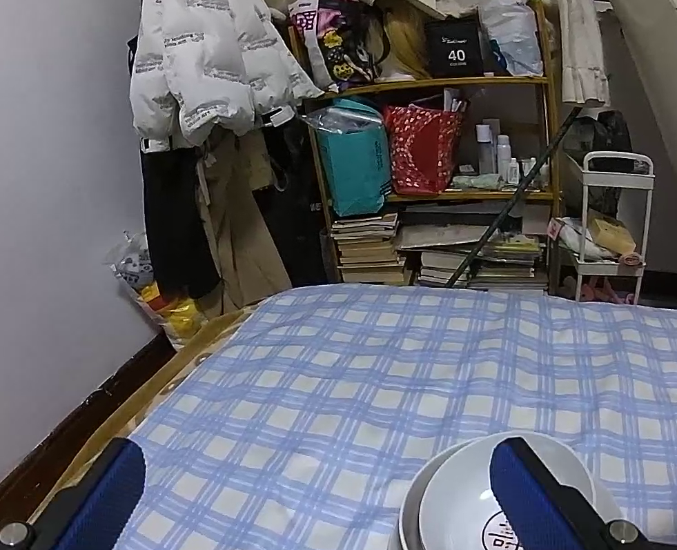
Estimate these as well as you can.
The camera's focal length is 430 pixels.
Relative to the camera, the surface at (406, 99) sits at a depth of 1122 millimetres.
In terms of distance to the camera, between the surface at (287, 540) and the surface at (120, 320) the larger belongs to the surface at (120, 320).
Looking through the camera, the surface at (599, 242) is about 927 millimetres away.
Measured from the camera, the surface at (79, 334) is 1087 millimetres away.
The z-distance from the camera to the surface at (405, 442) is 390 millimetres.
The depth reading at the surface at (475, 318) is 572 millimetres.
